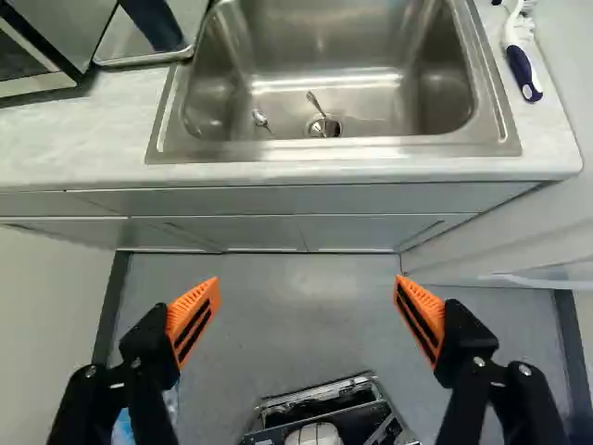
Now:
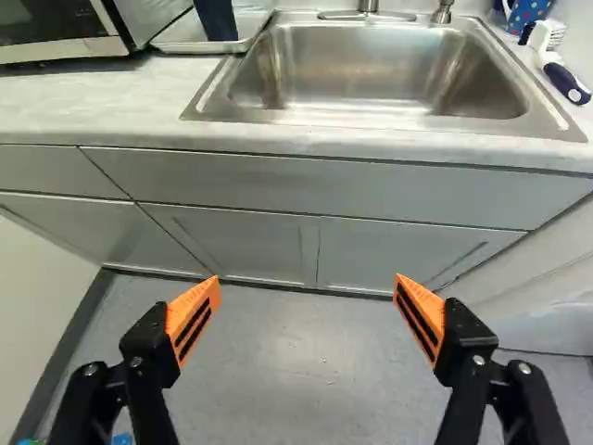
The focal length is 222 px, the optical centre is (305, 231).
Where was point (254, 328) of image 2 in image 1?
[259, 287]
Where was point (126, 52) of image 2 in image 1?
[74, 83]
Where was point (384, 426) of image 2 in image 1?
[369, 351]
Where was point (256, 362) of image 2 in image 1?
[264, 314]
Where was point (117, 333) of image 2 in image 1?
[147, 302]
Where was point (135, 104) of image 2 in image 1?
[101, 145]
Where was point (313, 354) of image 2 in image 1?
[311, 303]
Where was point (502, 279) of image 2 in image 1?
[460, 247]
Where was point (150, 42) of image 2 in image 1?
[93, 60]
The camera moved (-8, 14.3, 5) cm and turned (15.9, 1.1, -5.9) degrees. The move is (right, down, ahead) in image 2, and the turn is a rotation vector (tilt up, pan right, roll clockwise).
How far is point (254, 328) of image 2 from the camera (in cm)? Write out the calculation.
In image 1: (259, 287)
Lens distortion: small
With the camera's turn undone = (259, 287) rotated by (-15.9, -1.1, 5.9) degrees = (239, 354)
Parallax in y = 354 − 328 = 26 px
Pixels from centre = 354 − 231 = 123 px
Depth = (focal length × move down − pixels from centre × move ahead) ÷ parallax = (222 × 14.3 − 123 × 5) ÷ 26 = (3174.6 − 615) ÷ 26 = 2559.6 ÷ 26 = 98.4 cm
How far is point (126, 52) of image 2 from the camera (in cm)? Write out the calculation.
In image 1: (74, 83)
Lens distortion: too large to triangulate
Depth by eye ≈ 42.6 cm
